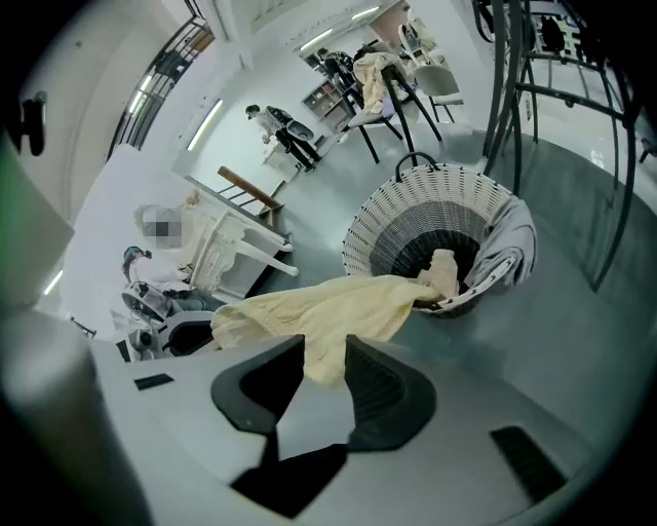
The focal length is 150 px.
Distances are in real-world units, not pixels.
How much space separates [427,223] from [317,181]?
1921 millimetres

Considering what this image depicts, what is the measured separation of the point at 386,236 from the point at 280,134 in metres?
2.673

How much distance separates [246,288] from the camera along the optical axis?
1.826 m

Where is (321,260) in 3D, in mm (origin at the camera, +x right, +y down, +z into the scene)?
(-50, 12, 1230)

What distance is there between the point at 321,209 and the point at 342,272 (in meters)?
0.881

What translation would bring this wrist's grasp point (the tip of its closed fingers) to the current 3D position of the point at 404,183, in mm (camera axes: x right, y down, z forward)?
(253, -294, 333)

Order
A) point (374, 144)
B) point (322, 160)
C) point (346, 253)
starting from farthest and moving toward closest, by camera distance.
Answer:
point (322, 160)
point (374, 144)
point (346, 253)

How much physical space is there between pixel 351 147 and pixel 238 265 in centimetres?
211.6

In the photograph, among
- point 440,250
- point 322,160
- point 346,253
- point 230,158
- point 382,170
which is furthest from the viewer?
point 230,158

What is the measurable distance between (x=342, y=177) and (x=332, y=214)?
551 millimetres

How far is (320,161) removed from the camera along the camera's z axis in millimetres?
2497

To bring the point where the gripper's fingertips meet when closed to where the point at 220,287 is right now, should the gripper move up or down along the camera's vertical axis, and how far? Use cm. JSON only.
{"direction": "down", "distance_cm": 29.1}

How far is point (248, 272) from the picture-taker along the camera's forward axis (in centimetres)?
172.0

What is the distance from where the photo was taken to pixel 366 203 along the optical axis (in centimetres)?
49.0

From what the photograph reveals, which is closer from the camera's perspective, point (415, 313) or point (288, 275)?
point (415, 313)

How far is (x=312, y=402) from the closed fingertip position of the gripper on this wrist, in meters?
1.008

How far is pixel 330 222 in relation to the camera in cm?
138.8

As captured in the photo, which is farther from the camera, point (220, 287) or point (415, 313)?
point (220, 287)

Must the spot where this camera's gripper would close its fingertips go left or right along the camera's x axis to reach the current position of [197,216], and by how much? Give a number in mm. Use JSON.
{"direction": "left", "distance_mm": 1163}

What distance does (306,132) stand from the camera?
2.054 metres

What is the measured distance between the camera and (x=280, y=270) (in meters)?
1.669

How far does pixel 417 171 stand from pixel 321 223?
1.147 meters

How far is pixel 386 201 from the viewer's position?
1.630 ft

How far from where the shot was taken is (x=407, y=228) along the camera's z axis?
1.907 feet

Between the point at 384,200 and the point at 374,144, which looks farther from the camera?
the point at 374,144

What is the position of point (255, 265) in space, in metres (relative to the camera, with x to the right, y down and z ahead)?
(-0.841, 0.077, 1.697)

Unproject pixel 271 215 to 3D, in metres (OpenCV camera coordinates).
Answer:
(-0.973, -0.753, 2.541)
